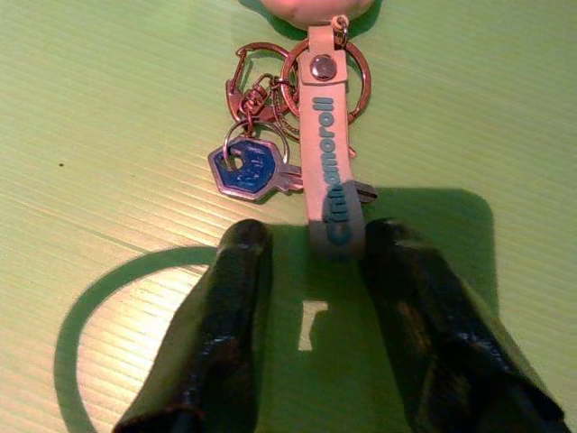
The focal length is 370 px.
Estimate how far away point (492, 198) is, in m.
0.11
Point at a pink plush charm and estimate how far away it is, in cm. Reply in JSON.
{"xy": [303, 13], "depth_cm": 10.7}
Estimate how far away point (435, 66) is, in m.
0.12
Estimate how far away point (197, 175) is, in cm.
11.2
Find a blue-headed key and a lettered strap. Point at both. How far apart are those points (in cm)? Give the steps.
Blue-headed key: pixel (263, 175), depth ≈ 10.7 cm
Lettered strap: pixel (334, 205), depth ≈ 10.0 cm
Difference in the image plane ≈ 2.2 cm
Depth difference = 10.7 - 10.0 = 0.7 cm
Distance = √(difference in the image plane² + depth difference²) = √(2.2² + 0.7²) = 2.3 cm
